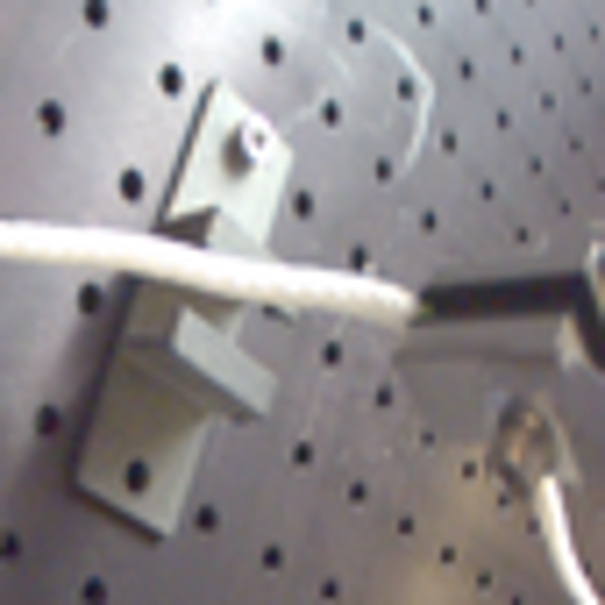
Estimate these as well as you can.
Q1. the camera and the point at 316,395 more than 0.5 m apart? Yes or no?
A1. No

Q2. How much distance separates the camera from the point at 88,309? Round it.
A2. About 0.19 m

Q3. Distance of the point at 74,295 from camera < 0.42 m? Yes or no?
A3. Yes

Q4. I'd like the distance from the camera to the point at 359,245. Round it.
A4. About 0.23 m

Q5. Could you estimate how much farther the point at 523,53 is from the camera than the point at 238,316? Round it.
A5. About 0.10 m

Q6. I'd like the distance from the camera to the point at 217,565. Round it.
A6. About 0.20 m

